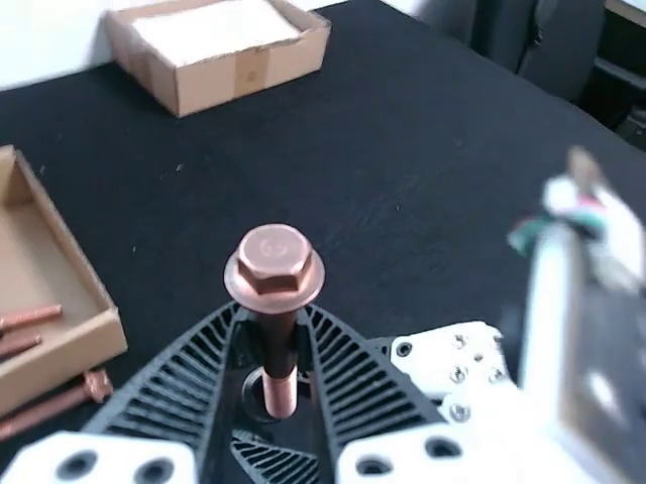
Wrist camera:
| viewer distance to pixel [428, 463] | 7.2 cm |
| range to pixel [325, 450] | 8.2 cm |
| camera range to the copper bolt at [275, 270] | 9.7 cm |
